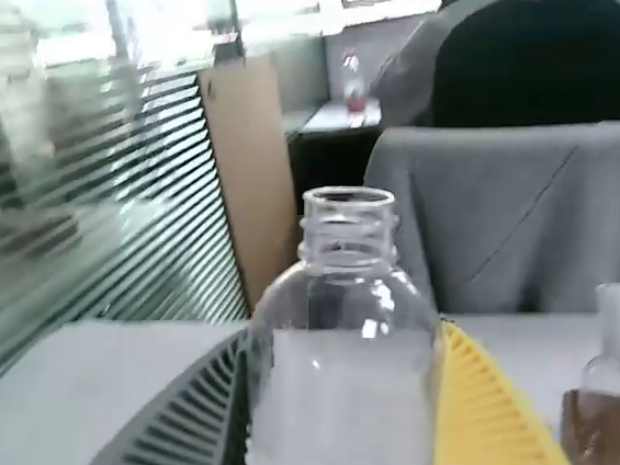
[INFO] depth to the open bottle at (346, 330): 10.0 centimetres
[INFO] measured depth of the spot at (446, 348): 10.6 centimetres
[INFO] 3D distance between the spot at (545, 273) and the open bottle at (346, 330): 48.7 centimetres
